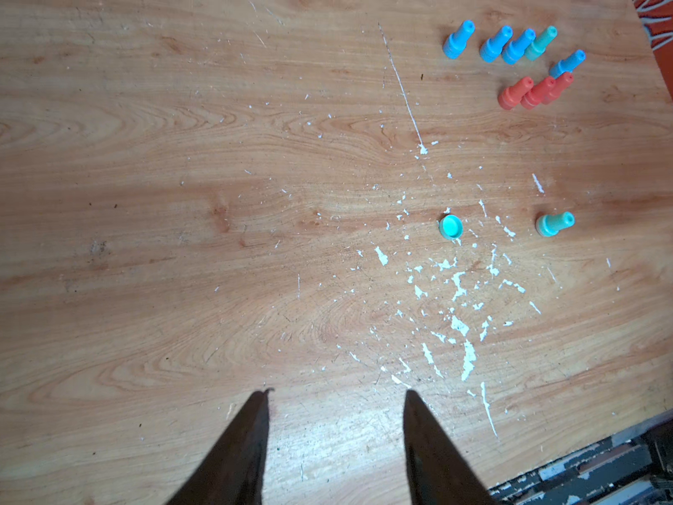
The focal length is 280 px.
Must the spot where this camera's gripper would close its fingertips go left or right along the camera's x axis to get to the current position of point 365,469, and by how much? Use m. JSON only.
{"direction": "right", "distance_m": 0.028}

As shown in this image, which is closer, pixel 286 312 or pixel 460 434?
pixel 286 312

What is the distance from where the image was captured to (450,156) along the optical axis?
354mm

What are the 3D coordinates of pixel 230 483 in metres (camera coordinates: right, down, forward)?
(-0.024, 0.049, 0.065)

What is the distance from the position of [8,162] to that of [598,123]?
2.399 feet

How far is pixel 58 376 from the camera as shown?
215mm

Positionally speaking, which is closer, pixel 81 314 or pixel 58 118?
pixel 81 314

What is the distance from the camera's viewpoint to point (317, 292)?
279mm

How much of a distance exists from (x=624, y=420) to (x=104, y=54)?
2.241 feet

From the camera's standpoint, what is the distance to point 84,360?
0.221m

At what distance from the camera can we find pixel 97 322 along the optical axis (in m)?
0.227

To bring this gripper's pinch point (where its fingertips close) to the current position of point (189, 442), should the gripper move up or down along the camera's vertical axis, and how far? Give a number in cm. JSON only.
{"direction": "down", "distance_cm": 9.5}

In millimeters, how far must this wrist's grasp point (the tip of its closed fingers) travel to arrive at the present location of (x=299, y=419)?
184

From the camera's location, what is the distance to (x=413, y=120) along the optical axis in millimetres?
350

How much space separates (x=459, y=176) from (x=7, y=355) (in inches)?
17.84

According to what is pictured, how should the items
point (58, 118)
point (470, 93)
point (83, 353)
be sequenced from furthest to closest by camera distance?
point (470, 93) > point (58, 118) > point (83, 353)

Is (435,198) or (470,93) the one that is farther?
(470,93)

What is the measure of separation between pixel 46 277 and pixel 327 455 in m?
0.271

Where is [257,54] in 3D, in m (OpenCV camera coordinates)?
(-0.089, -0.208, 0.310)

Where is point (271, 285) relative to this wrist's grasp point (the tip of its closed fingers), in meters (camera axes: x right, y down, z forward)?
(-0.060, -0.019, 0.172)

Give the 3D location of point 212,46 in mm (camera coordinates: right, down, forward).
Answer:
(-134, -208, 297)

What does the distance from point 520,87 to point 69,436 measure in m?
0.575

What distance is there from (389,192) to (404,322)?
0.441ft

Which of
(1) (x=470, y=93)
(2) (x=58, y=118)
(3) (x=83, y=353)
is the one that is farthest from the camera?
(1) (x=470, y=93)

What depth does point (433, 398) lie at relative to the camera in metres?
0.290

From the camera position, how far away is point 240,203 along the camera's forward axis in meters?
0.275

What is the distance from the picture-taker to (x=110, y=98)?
26.0 centimetres
